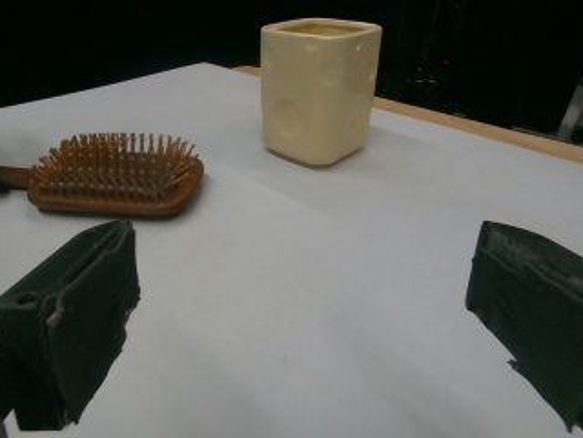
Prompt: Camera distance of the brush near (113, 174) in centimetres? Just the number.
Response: 28.9

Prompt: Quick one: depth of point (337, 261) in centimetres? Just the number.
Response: 25.1

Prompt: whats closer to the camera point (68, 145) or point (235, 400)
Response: point (235, 400)

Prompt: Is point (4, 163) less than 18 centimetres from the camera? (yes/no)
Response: no

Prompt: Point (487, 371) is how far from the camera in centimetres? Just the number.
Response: 19.0

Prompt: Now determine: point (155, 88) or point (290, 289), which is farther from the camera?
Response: point (155, 88)

